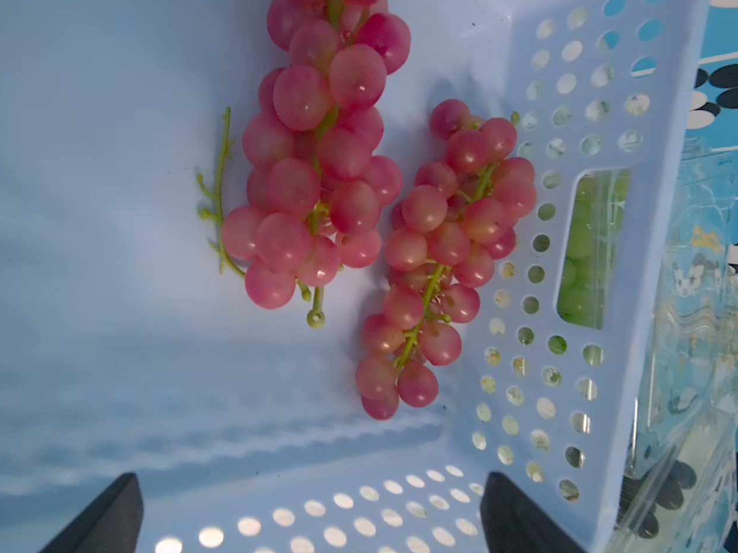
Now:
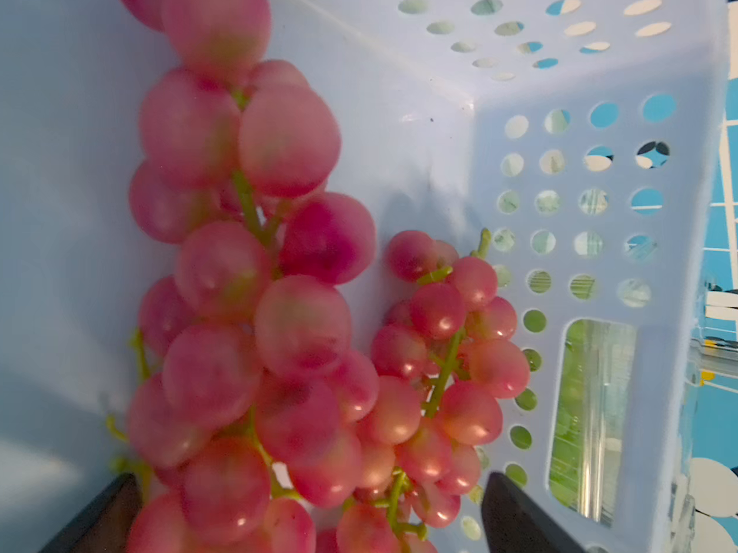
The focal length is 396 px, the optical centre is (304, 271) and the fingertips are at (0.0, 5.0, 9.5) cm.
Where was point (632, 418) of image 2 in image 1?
[623, 237]
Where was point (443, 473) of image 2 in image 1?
[464, 269]
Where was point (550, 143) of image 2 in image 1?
[571, 36]
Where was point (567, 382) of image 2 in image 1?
[577, 238]
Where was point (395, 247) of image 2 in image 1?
[438, 112]
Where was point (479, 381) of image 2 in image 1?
[495, 203]
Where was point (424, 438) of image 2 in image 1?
[450, 234]
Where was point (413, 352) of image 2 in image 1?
[446, 179]
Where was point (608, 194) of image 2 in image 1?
[615, 67]
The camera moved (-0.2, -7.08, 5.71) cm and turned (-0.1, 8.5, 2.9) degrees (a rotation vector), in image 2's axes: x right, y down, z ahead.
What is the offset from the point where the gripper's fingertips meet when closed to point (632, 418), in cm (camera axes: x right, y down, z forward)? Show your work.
Same point in image 1: (623, 237)
Lens distortion: small
With the camera's turn undone = (623, 237) rotated by (0.1, -8.5, -2.9) degrees = (534, 227)
Disparity in y = 227 - 418 = -191 px
Pixels from centre = 227 - 271 = -44 px
Depth = (focal length × move down - pixels from centre × move ahead) / disparity = (396 × (-7.08) - (-44) × 5.71) / (-191) = (-2803.68 - (-251.24)) / (-191) = -2552.44 / (-191) = 13.4 cm
Right of the camera ≈ 11.1 cm
Down from the camera ≈ 4.7 cm
Offset = (right, down, depth) - fingertips = (11.1, 4.7, 13.4) - (0.0, 5.0, 9.5) = (11.1, -0.3, 3.9) cm
Would closing now pinch that exact spot? no
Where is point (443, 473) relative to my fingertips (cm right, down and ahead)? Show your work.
Same point in image 1: (464, 269)
Lens distortion: small
With the camera's turn undone = (464, 269) rotated by (0.1, -8.5, -2.9) degrees = (399, 262)
Disparity in y = 262 - 473 = -211 px
Pixels from centre = 262 - 271 = -9 px
Depth = (focal length × move down - pixels from centre × move ahead) / disparity = (396 × (-7.08) - (-9) × 5.71) / (-211) = (-2803.68 - (-51.39)) / (-211) = -2752.29 / (-211) = 13.0 cm
Right of the camera ≈ 4.6 cm
Down from the camera ≈ 6.2 cm
Offset = (right, down, depth) - fingertips = (4.6, 6.2, 13.0) - (0.0, 5.0, 9.5) = (4.6, 1.2, 3.5) cm
Would closing now pinch that exact spot? no
